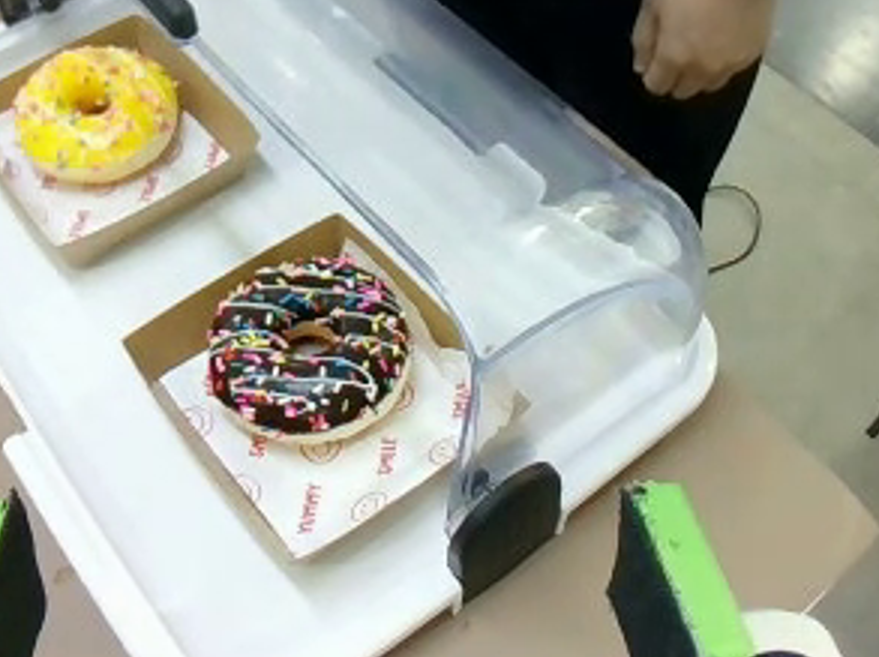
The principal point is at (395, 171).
Operator: Where is the yellow donut located with respect to the camera? Answer as x, y, z in inches, with axes x right, y down, z forward.
Robot: [-6.7, -1.4, 24.1]
